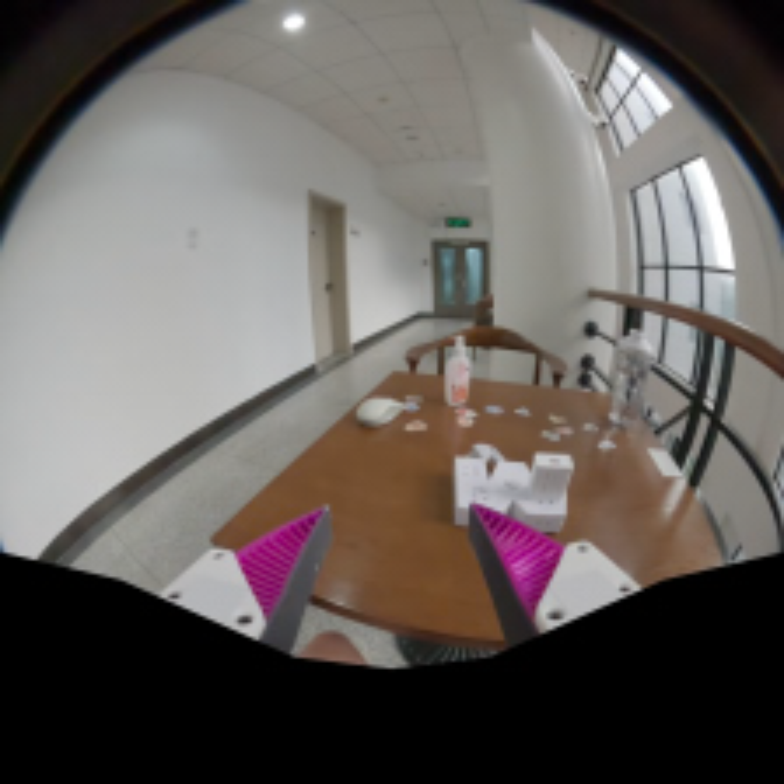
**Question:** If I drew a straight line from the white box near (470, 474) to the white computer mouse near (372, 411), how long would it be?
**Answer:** 25.4cm

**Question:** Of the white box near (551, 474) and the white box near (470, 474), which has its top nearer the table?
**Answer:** The white box near (470, 474)

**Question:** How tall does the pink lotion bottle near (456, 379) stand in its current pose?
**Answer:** 13.7cm

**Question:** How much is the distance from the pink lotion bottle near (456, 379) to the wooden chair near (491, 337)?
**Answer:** 74.1cm

